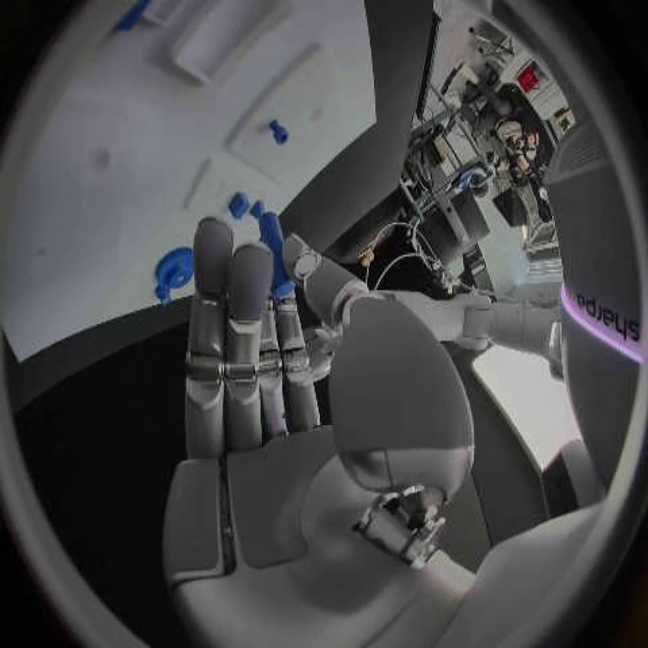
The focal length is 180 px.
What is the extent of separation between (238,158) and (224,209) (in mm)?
62

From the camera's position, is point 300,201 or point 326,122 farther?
point 300,201

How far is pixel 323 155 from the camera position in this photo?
223mm

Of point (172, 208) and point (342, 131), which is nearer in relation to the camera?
point (172, 208)

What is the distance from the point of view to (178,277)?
0.634 feet

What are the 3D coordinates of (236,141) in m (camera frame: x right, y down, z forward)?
(-0.076, -0.135, 0.124)

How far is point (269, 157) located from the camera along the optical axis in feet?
0.545

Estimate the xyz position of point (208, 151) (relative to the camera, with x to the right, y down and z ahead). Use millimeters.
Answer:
(-99, -122, 115)

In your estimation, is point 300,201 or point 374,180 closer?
point 300,201

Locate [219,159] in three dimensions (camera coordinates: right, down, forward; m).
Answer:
(-0.095, -0.125, 0.130)

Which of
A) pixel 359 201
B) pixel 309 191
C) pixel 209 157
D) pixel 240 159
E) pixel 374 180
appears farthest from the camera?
pixel 359 201

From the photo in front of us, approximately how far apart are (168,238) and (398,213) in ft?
5.139

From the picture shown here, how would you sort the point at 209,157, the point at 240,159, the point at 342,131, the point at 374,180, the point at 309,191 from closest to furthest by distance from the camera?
the point at 209,157
the point at 240,159
the point at 342,131
the point at 309,191
the point at 374,180

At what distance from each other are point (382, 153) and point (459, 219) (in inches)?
40.51

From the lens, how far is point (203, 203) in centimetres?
15.7

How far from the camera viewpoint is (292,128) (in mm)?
148

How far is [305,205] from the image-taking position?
0.328 m

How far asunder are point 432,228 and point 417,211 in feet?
0.663

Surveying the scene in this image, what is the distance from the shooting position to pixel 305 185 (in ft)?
0.878

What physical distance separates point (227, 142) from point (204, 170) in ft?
0.102

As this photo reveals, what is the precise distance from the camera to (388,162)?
1.158 feet

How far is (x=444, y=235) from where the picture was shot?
103.5cm

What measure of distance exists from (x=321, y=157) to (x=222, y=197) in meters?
0.150
